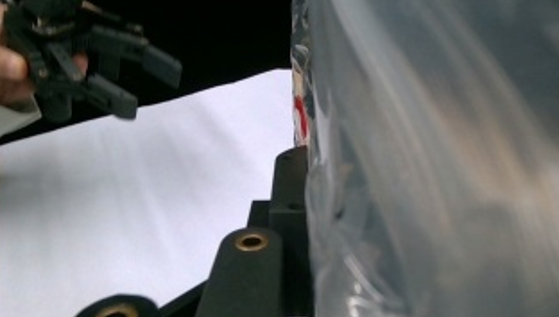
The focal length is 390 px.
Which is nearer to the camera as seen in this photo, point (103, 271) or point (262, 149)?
point (103, 271)

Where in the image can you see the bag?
[498,151]

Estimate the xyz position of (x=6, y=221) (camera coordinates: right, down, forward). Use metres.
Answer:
(-0.289, 0.066, 0.429)

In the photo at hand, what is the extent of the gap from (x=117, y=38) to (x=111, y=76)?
1.57 inches

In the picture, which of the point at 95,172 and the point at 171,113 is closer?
the point at 95,172

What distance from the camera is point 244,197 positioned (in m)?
0.43

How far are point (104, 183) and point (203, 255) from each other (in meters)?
0.16

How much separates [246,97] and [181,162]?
15.3 cm

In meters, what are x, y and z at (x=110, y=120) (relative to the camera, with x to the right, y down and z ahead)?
(-0.233, -0.052, 0.550)

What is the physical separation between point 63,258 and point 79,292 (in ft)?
0.15

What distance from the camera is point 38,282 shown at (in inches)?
14.65

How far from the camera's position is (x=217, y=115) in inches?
21.65

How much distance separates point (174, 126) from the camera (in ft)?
1.76

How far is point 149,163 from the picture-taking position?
1.579 feet

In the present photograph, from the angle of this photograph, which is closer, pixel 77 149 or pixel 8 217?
pixel 8 217

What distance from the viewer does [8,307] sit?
357mm

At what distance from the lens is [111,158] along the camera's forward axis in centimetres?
49.2

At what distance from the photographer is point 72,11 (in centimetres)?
34.8
